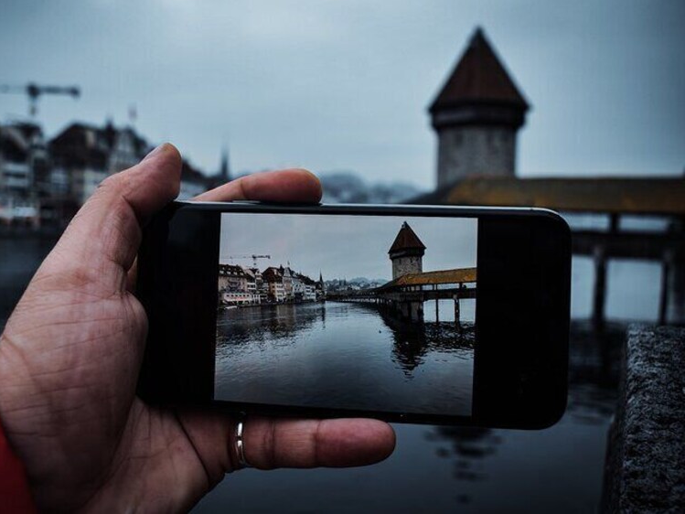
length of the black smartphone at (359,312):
15 centimetres
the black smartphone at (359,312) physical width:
7 centimetres
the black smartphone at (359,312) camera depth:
33 centimetres
